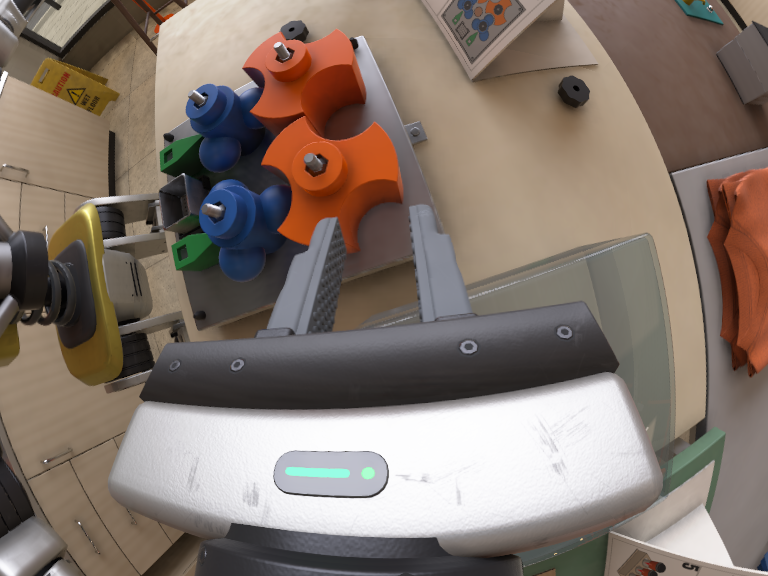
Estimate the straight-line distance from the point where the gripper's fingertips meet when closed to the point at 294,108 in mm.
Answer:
145

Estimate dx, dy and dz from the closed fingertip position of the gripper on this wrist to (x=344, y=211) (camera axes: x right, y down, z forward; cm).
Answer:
(-2.5, -2.7, 7.2)

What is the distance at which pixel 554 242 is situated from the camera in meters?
0.295

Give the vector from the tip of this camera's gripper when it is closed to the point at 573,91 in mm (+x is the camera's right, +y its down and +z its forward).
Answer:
(217, -193, 116)

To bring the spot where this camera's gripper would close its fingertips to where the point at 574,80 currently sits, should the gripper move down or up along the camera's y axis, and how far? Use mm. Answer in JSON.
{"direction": "up", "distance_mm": 210}

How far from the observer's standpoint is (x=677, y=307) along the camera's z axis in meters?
0.276

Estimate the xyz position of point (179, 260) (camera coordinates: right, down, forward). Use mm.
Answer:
(-194, -26, 259)

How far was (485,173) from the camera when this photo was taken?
302mm

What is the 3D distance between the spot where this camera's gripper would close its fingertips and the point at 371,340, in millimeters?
93

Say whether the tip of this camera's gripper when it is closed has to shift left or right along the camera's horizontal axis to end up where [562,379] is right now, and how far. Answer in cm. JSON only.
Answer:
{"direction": "right", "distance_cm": 3.6}

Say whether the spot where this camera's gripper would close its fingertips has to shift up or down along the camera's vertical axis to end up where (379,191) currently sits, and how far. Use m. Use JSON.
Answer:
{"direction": "up", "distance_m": 0.046}

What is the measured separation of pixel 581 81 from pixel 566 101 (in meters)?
0.036

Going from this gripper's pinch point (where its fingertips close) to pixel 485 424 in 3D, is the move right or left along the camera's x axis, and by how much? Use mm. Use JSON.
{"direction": "right", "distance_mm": 20}

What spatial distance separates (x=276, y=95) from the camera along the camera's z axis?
21.6 cm

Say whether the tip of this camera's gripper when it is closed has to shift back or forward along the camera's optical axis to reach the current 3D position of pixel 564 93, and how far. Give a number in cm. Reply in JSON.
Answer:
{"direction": "forward", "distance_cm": 12.2}

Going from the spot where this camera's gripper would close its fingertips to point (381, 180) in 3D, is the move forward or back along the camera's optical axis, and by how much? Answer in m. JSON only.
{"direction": "forward", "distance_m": 0.059}

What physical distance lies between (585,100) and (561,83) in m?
0.034

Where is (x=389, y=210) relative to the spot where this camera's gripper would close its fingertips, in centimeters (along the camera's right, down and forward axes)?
(0.8, -4.0, 12.4)

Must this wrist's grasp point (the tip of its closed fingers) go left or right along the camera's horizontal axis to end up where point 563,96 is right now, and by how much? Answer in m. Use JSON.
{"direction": "right", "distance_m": 0.208}

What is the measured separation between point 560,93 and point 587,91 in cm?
3.4
